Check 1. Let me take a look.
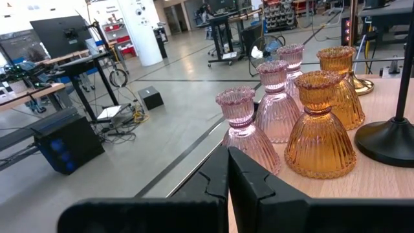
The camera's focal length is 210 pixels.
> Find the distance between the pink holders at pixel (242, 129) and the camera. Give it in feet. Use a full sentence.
The depth of the pink holders at pixel (242, 129) is 0.7 ft.
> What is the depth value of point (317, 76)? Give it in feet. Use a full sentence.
The distance from the camera to point (317, 76) is 0.6 ft.
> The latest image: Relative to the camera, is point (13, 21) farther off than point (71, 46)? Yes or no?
Yes.
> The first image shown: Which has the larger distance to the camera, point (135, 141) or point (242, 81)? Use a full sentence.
When point (135, 141) and point (242, 81) are compared by camera distance, the farther is point (242, 81).
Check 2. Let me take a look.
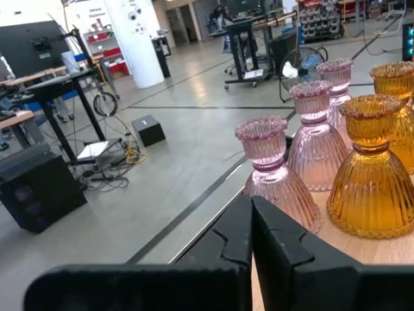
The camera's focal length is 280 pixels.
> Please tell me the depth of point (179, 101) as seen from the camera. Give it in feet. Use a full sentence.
In this image, the depth of point (179, 101) is roughly 14.2 ft.
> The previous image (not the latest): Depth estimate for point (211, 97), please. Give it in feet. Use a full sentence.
Looking through the camera, point (211, 97) is about 9.7 ft away.
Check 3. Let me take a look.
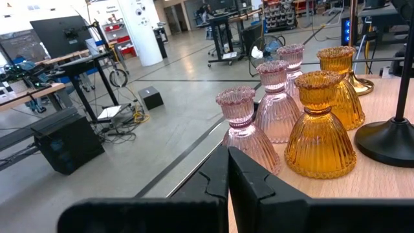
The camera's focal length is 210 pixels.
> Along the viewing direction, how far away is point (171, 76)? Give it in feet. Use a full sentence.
Relative to the camera, point (171, 76) sits at a depth of 14.1 ft.
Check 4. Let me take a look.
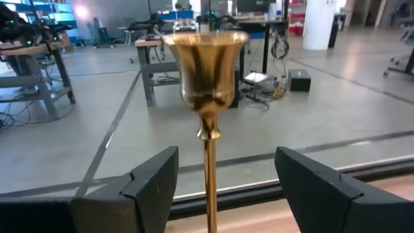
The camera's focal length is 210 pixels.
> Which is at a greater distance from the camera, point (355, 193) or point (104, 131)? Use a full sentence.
Of point (355, 193) and point (104, 131), the more remote from the camera is point (104, 131).
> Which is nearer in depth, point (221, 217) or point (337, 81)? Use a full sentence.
From the camera's viewpoint, the closer of point (221, 217) and point (337, 81) is point (221, 217).
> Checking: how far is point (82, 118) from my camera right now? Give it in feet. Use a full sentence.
The range from the camera to point (82, 118) is 8.0 ft.
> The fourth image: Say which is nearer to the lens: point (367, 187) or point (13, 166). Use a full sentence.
Weighing point (367, 187) against point (13, 166) for camera distance, the nearer is point (367, 187).
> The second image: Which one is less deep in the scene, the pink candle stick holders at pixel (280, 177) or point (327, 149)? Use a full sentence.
Of the pink candle stick holders at pixel (280, 177) and point (327, 149), the lower depth value goes to the pink candle stick holders at pixel (280, 177).
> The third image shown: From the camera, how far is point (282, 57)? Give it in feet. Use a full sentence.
The estimated depth of point (282, 57) from the camera is 1.0 ft.
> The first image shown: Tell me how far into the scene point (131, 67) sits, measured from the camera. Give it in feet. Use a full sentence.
The range from the camera to point (131, 67) is 19.2 ft.
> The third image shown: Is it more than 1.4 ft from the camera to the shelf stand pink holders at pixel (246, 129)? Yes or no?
No.
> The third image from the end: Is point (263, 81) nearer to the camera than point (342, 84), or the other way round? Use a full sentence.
Out of point (342, 84) and point (263, 81), closest to the camera is point (342, 84).
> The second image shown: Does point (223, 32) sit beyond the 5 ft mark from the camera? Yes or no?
Yes.
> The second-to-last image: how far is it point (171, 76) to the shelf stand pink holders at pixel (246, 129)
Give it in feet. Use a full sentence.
The vector from point (171, 76) to the shelf stand pink holders at pixel (246, 129) has a length of 14.0 ft.
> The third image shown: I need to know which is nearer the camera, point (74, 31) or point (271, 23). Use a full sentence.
Of point (74, 31) and point (271, 23), nearest the camera position is point (74, 31).
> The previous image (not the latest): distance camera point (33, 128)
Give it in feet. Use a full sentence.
Point (33, 128) sits 6.7 ft from the camera.
